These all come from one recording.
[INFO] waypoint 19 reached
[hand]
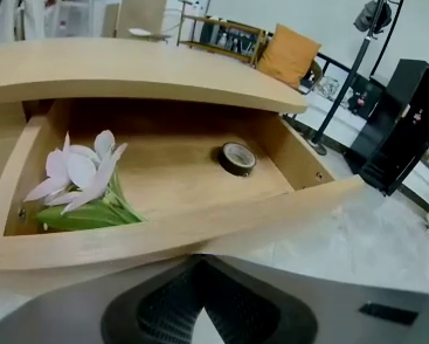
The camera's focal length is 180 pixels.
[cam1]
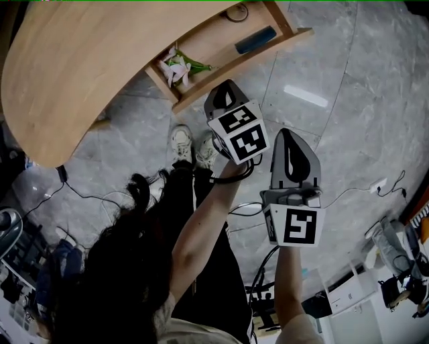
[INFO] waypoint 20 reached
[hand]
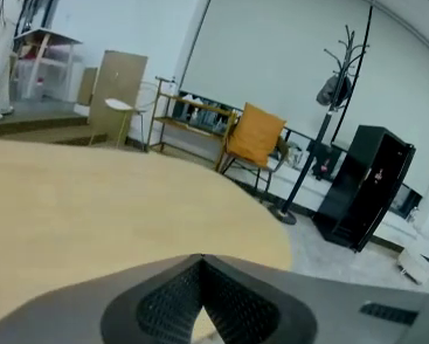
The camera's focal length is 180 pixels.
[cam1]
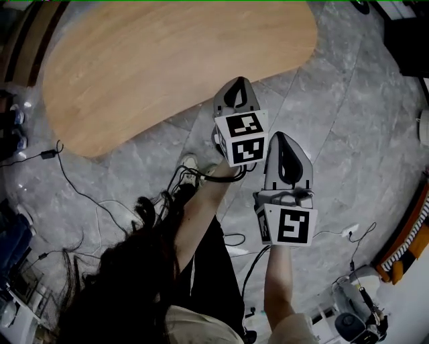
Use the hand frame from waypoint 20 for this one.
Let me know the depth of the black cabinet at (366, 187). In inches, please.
51.4 inches
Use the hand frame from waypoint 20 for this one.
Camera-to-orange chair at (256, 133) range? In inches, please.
56.3 inches
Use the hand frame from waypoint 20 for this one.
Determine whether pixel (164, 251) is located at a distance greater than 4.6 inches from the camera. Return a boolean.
true
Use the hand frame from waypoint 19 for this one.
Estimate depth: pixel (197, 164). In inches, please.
9.0 inches
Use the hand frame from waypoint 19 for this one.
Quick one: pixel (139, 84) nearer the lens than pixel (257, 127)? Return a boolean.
true
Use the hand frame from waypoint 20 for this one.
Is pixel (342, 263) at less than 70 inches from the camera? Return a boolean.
true
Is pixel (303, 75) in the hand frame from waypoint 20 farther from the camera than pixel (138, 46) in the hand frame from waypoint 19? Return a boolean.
true
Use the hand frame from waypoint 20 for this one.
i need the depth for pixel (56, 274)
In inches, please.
5.2 inches
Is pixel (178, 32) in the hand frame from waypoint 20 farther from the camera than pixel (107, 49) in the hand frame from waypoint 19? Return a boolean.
true
